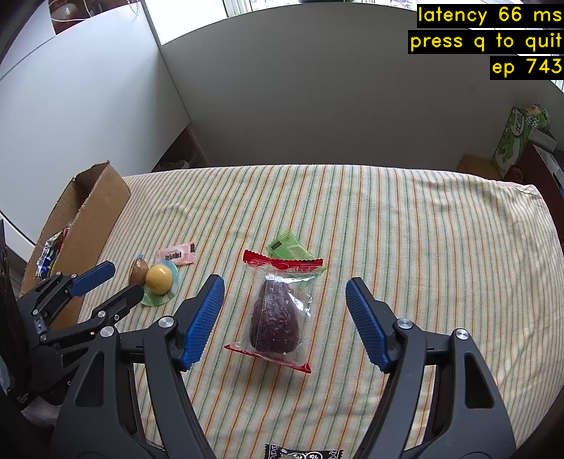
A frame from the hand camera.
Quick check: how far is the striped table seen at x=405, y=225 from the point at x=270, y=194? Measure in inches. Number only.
5.0

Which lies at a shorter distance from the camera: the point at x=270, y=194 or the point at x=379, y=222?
point at x=379, y=222

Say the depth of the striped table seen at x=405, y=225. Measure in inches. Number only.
6.3

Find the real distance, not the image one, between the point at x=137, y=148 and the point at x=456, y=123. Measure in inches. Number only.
36.2

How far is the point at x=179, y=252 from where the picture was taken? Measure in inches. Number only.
7.1

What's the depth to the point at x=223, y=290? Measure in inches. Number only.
4.3

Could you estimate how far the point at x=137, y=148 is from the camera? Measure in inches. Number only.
18.4

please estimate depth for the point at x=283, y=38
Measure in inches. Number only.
15.4

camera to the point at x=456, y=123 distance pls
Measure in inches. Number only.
17.3

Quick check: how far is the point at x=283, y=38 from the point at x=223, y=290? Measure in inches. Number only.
22.3

